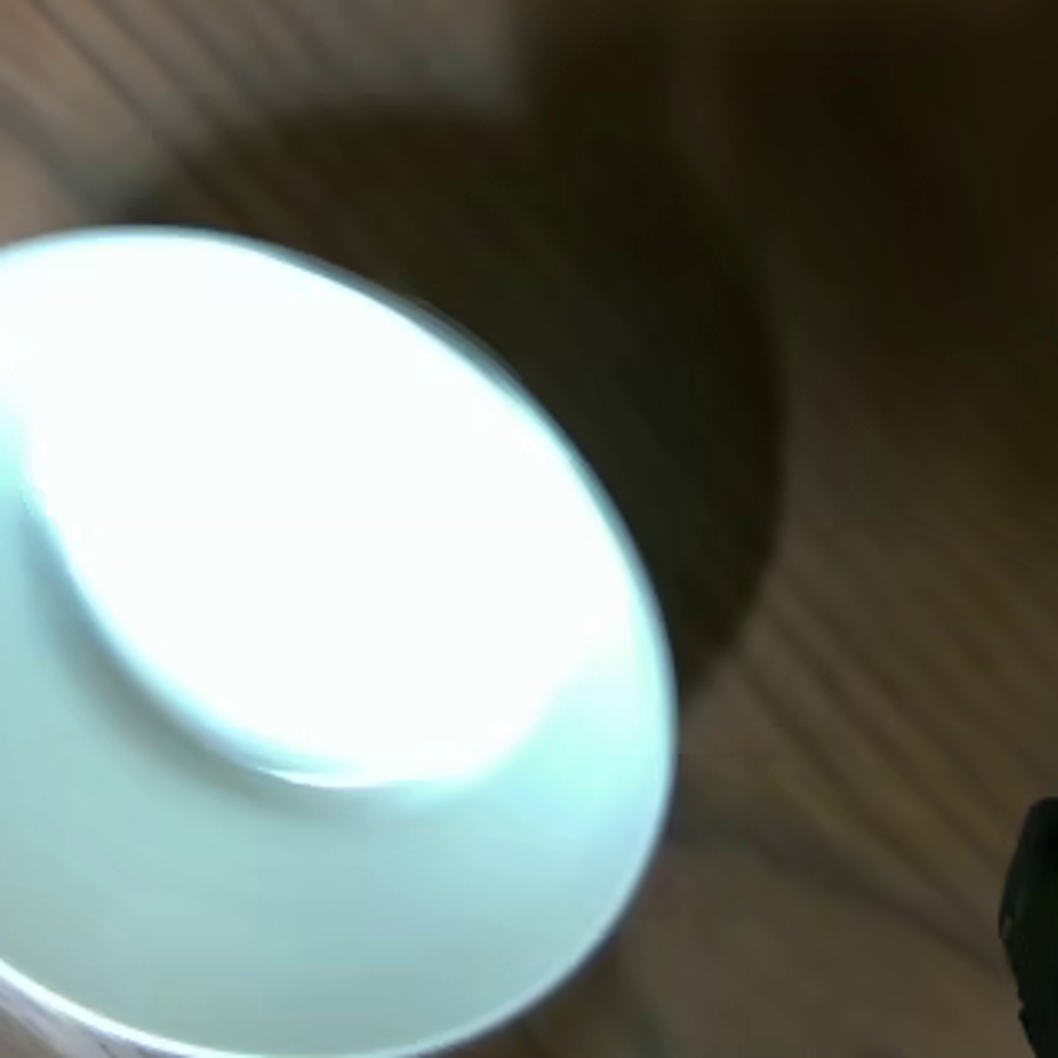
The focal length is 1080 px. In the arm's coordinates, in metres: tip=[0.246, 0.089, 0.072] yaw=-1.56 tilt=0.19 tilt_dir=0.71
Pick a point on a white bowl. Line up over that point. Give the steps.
White bowl: at (266, 920)
Spot straight below the gripper: (531, 542)
Error right in the image ~ -0.041 m
Error up in the image ~ -0.062 m
Image right, in the arm's axes = (cos(yaw), sin(yaw)) = (cos(-1.56), sin(-1.56)) = (0.011, -1.000)
Image up, in the arm's axes = (-sin(yaw), cos(yaw)) = (1.000, 0.011)
Move = error right * image right + error up * image up = -0.041 * (0.011, -1.000) + (-0.062) * (1.000, 0.011) = (-0.062, 0.040) m
New position = tip + move = (0.246, 0.089) + (-0.062, 0.040) = (0.184, 0.129) m
Distance to move = sqrt((-0.062)**2 + 0.040**2) = 0.074 m
Lined up before the move (within 0.02 m)? 0.074 >= 0.02, so no
